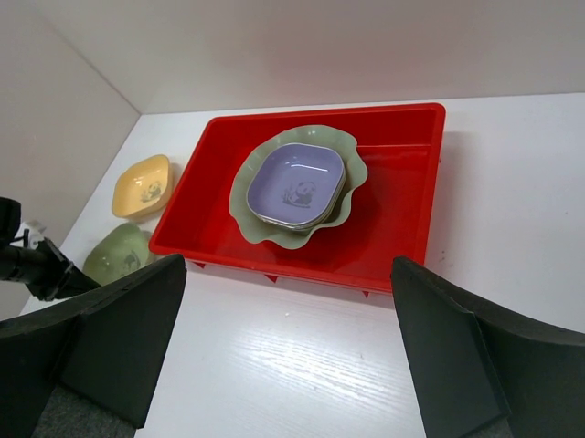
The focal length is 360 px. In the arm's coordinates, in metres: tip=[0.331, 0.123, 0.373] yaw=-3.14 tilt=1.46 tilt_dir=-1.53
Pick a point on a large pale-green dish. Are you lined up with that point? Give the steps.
Large pale-green dish: at (257, 232)
Spot straight below the gripper: (407, 385)
Offset right in the picture ≈ -0.185 m
Offset up in the picture ≈ 0.216 m
Picture right, in the arm's axes = (cos(yaw), sin(yaw)) = (cos(-3.14), sin(-3.14)) = (-1.000, -0.002)
Picture up, in the arm's axes = (-sin(yaw), cos(yaw)) = (0.002, -1.000)
Move = offset right · picture right + offset up · picture up = -0.185 · (-1.000, -0.002) + 0.216 · (0.002, -1.000) = (0.185, -0.216) m
Target = tip + move = (0.331, 0.123) + (0.185, -0.216) = (0.516, -0.093) m
Length of the move = √(0.185² + (-0.216)²) = 0.284 m
Lined up (within 0.02 m)? 0.284 ≥ 0.02, so no
